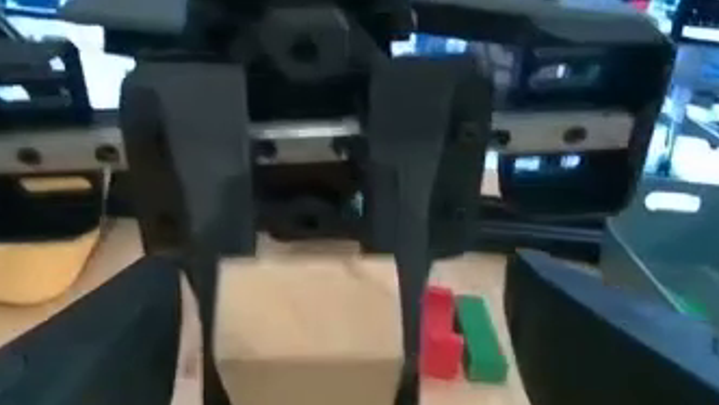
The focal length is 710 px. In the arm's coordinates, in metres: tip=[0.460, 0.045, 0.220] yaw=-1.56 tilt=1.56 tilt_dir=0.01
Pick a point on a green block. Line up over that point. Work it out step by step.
Green block: pixel (486, 364)
Spot straight below the gripper: (332, 402)
Offset right in the image ≈ 0.137 m
Offset up in the image ≈ 0.267 m
Image right, in the arm's axes = (cos(yaw), sin(yaw)) = (cos(-1.56), sin(-1.56)) = (0.011, -1.000)
Image up, in the arm's axes = (-sin(yaw), cos(yaw)) = (1.000, 0.011)
Move = offset right * image right + offset up * image up = 0.137 * (0.011, -1.000) + 0.267 * (1.000, 0.011) = (0.269, -0.134) m
Target = tip + move = (0.460, 0.045) + (0.269, -0.134) = (0.729, -0.089) m
Distance to move = sqrt(0.269^2 + (-0.134)^2) = 0.301 m
Lined up to begin with (within 0.02 m)? 0.301 >= 0.02, so no
